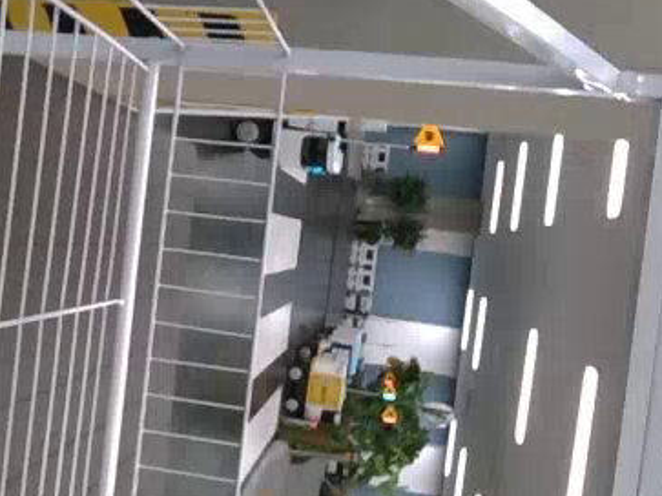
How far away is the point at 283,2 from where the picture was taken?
5.015ft

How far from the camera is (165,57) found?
0.499 meters

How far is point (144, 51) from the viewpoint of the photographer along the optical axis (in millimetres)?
497

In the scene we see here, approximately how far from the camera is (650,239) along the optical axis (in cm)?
48.1

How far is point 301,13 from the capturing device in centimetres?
152.5

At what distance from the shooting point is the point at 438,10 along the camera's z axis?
148.9 centimetres
